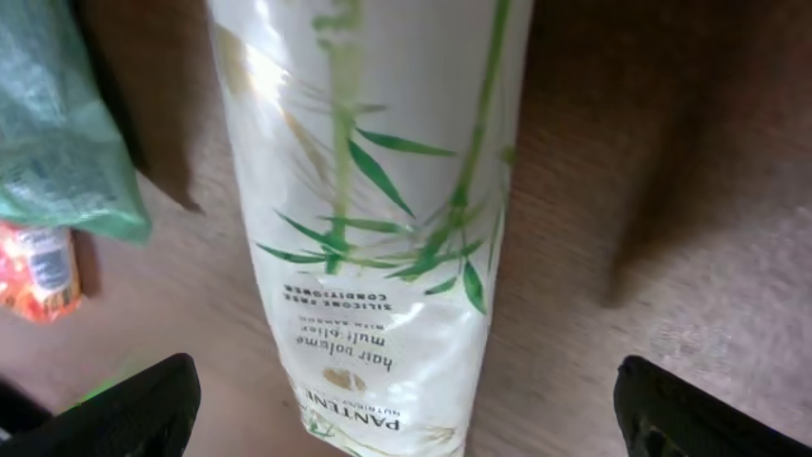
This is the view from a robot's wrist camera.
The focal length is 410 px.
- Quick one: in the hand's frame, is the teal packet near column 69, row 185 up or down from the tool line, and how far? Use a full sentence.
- The up/down move of the end effector in its own frame that lines it up with the teal packet near column 69, row 185 is 29 millimetres up.
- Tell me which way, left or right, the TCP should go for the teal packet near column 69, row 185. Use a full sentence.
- Relative to the end effector, the teal packet near column 69, row 185 falls on the left.
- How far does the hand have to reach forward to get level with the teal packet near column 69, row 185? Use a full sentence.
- The along-axis distance from the fingertips to the teal packet near column 69, row 185 works out to 53 millimetres.
